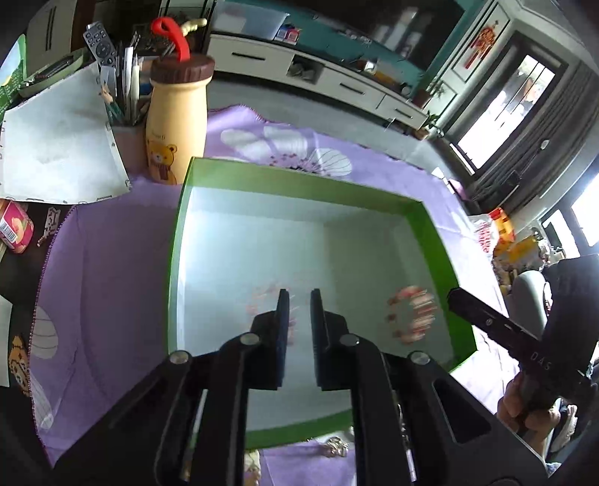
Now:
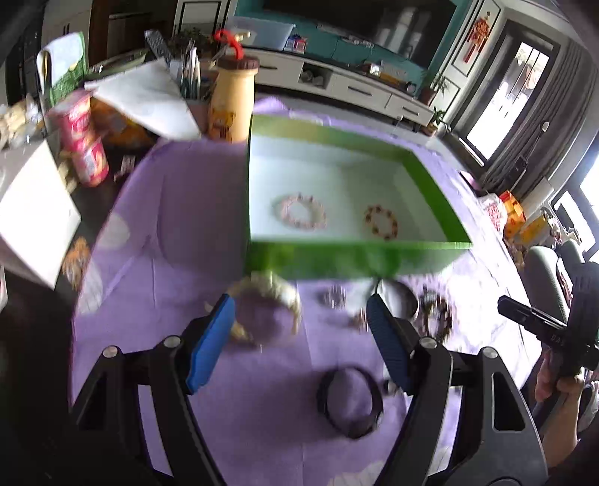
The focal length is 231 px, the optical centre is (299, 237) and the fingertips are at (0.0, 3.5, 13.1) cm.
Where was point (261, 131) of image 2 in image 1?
[205, 183]
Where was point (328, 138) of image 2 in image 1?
[306, 188]
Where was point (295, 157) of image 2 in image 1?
[259, 213]
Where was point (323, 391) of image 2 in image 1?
out of view
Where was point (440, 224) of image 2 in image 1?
[443, 311]
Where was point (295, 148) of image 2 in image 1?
[258, 201]
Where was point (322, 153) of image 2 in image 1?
[297, 206]
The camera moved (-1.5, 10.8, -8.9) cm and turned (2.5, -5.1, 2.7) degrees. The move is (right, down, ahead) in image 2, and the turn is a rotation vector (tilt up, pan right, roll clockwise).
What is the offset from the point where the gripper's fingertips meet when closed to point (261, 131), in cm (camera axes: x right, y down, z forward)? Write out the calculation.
Same point in image 1: (205, 183)
Lens distortion: too large to triangulate
Depth by eye ≈ 29.2 cm
Right of the camera ≈ -5.2 cm
Down from the camera ≈ -14.6 cm
Offset = (right, down, depth) − fingertips = (-5.2, -14.6, 29.2) − (0.0, 3.5, 13.1) = (-5.2, -18.1, 16.1) cm
Between the fingers? no
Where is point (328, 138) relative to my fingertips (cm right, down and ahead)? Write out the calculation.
Same point in image 1: (306, 188)
Lens distortion: too large to triangulate
Depth by eye ≈ 31.7 cm
Right of the camera ≈ 4.3 cm
Down from the camera ≈ -14.6 cm
Offset = (right, down, depth) − fingertips = (4.3, -14.6, 31.7) − (0.0, 3.5, 13.1) = (4.3, -18.1, 18.6) cm
Between the fingers? no
